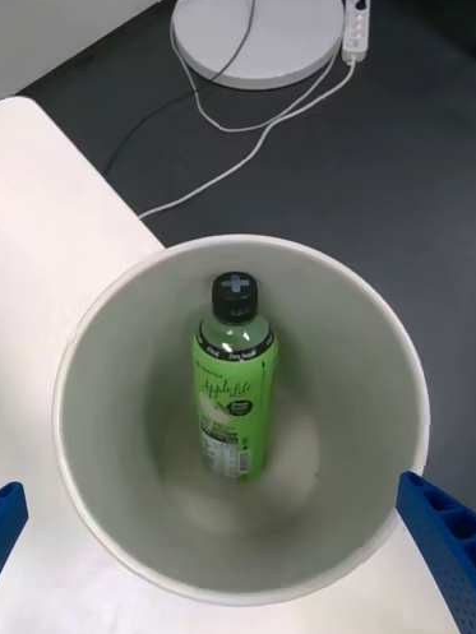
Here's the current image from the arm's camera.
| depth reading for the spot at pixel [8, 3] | 56.5 in |
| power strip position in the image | [357, 15] |
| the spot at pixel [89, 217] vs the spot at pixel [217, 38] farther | the spot at pixel [217, 38] |
